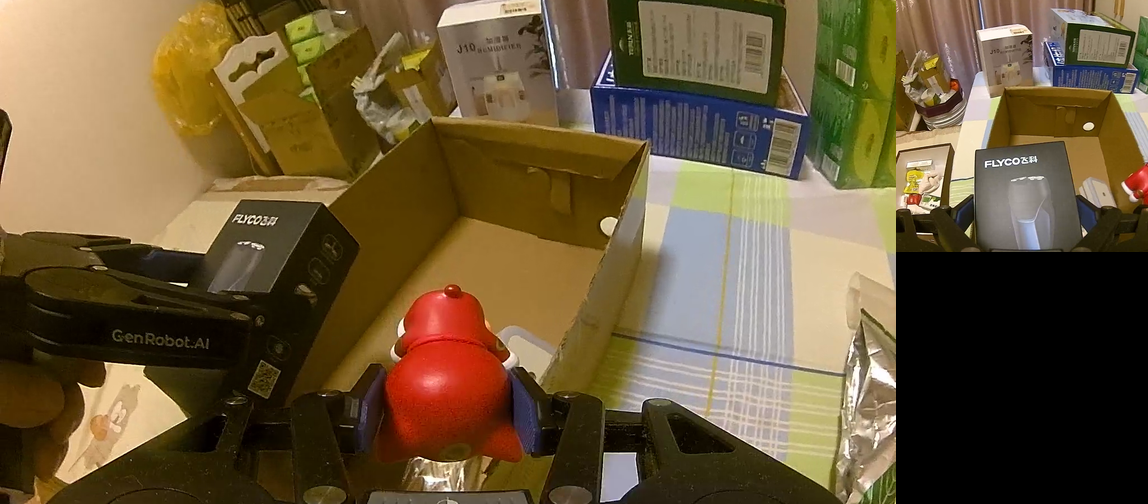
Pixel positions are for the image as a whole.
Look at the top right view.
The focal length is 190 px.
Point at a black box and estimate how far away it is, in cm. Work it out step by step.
Pixel: (1023, 194)
Edge pixels: (975, 206), (1075, 196)
Size in pixels = √((1075 − 975)² + (206 − 196)²) = 100 px
Real size ≈ 7.5 cm
Distance from the camera = focal length × real size ÷ size in pixels = 190 × 7.5 ÷ 100 = 14.2 cm
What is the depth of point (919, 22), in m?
1.031
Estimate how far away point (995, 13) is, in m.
1.109
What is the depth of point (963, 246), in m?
0.064
